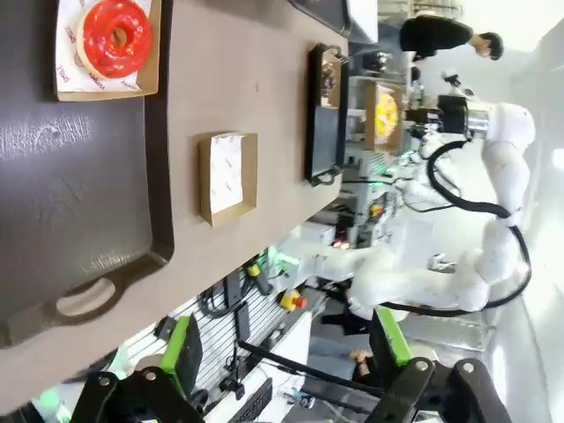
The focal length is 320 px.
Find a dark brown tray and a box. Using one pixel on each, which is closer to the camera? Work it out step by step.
Dark brown tray: at (86, 215), depth ≈ 31.6 cm
Box: at (220, 162), depth ≈ 52.6 cm
Depths: 31.6 < 52.6
Answer: dark brown tray
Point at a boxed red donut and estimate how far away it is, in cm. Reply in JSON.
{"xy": [108, 39], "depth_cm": 25.0}
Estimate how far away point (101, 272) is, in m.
0.347
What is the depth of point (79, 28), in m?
0.227
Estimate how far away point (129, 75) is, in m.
0.293
